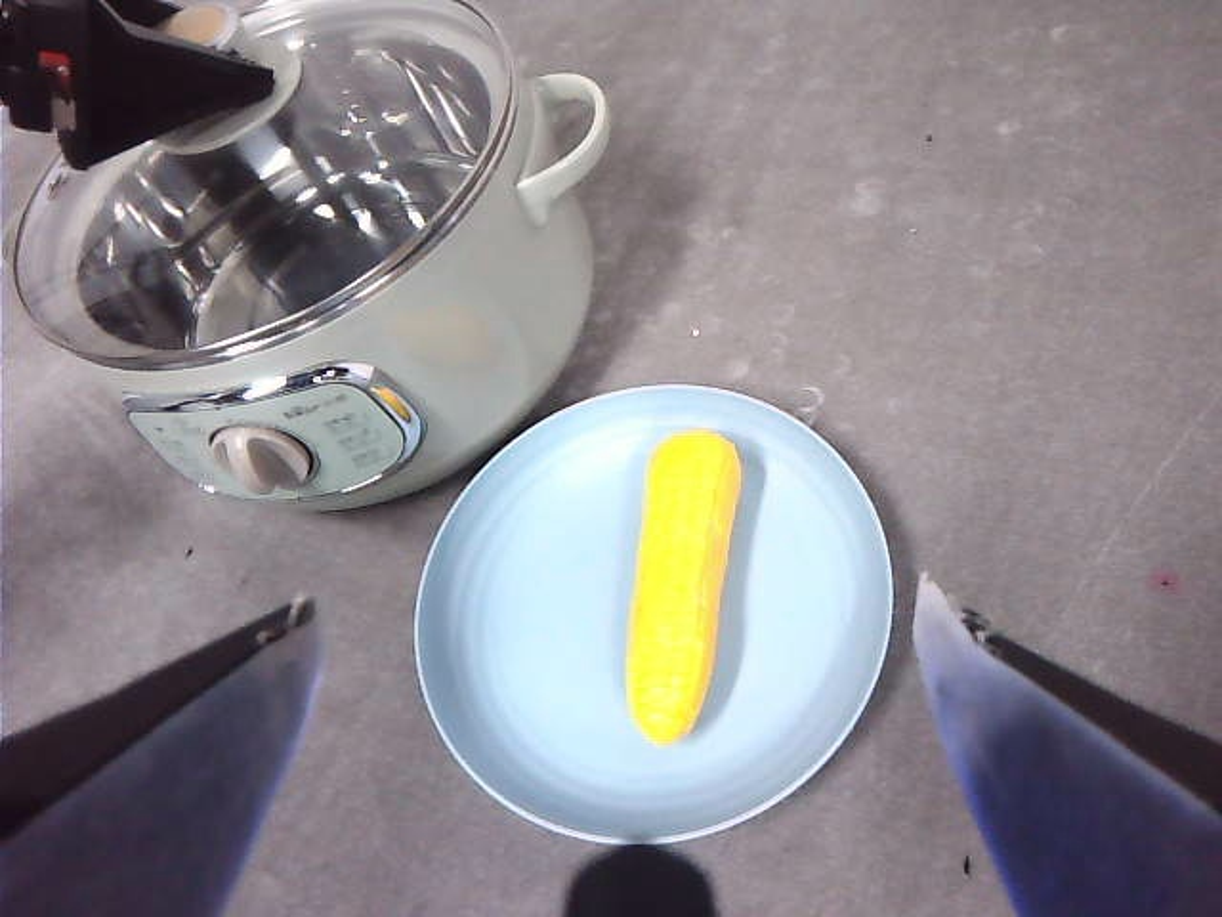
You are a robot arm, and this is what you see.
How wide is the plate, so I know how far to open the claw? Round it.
0.20 m.
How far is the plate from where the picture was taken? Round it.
0.38 m.
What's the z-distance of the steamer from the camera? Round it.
0.36 m.
